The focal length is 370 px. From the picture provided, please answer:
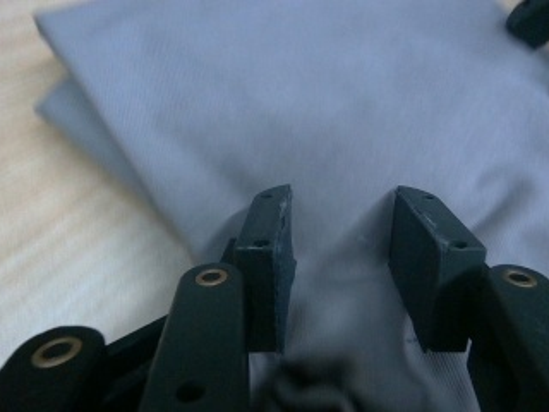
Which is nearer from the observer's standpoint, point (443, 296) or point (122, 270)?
point (443, 296)

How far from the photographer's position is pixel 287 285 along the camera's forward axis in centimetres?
9.0

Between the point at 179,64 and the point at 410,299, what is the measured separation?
113 millimetres

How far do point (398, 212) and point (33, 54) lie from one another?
0.165m

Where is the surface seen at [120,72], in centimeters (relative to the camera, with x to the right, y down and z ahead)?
(-5.3, -4.6, 13.3)

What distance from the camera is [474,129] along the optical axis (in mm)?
124

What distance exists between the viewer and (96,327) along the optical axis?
120mm

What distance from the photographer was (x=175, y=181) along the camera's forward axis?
115mm

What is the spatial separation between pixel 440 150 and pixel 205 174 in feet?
0.251

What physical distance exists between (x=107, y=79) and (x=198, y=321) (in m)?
0.102

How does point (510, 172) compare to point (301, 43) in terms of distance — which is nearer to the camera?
point (510, 172)

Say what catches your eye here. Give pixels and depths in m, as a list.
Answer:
- cloth (331, 103): 0.132 m

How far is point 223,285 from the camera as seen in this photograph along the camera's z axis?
0.070m

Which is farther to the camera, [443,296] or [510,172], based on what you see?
[510,172]

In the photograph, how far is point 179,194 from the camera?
0.369 feet

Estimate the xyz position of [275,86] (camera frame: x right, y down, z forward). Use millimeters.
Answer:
(1, -43, 136)

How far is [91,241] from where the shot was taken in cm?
13.3

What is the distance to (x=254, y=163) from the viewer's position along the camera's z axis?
0.386 feet
